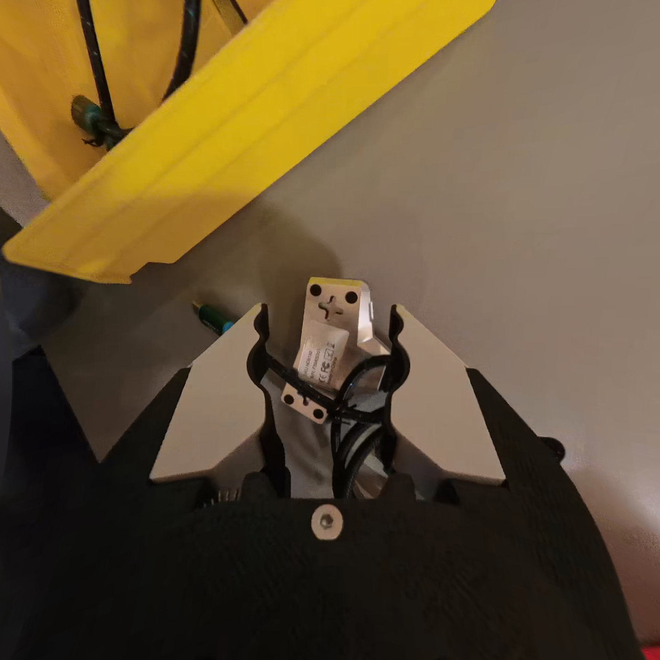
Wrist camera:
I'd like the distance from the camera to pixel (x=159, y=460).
6.4 centimetres

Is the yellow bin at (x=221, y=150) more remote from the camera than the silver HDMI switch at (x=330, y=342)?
no

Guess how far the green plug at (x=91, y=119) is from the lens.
18.4 centimetres

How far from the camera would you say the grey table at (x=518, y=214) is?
17.6 centimetres

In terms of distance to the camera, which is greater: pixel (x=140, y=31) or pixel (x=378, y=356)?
pixel (x=140, y=31)

